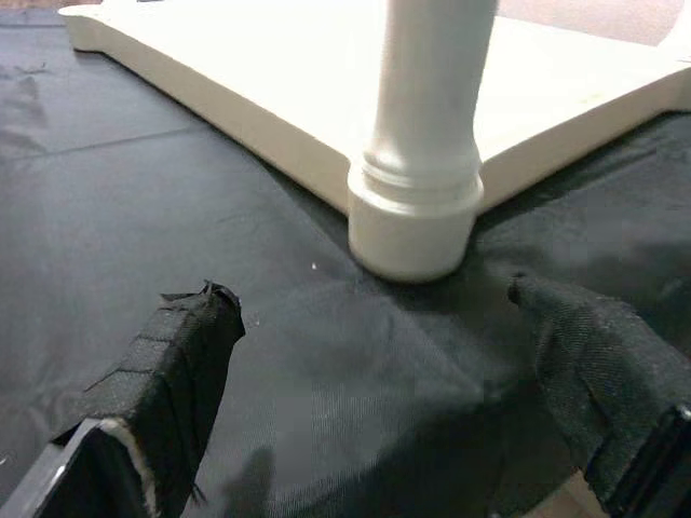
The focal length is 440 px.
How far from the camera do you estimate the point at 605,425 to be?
0.069 metres

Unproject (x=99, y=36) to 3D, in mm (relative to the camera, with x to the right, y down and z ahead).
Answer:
(-220, -204, 385)

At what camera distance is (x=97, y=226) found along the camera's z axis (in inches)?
7.60

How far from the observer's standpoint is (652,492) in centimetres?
6.3

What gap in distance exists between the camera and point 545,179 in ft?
0.752

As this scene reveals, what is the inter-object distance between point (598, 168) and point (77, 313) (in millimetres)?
262

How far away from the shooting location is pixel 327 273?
0.171m

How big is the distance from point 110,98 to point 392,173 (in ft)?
0.868

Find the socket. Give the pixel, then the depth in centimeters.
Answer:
[417, 215], 14.7 centimeters

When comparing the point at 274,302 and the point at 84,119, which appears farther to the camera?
the point at 84,119

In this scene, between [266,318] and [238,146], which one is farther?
[238,146]

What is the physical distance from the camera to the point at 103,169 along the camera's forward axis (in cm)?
23.2

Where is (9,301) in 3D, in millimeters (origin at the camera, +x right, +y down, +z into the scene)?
(-121, 14, 155)

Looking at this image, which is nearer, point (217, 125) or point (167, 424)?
point (167, 424)

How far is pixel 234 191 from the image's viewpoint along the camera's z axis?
0.708 feet

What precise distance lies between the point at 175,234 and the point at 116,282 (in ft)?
0.110

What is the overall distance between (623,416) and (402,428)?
0.226 ft

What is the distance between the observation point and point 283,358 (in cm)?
13.9
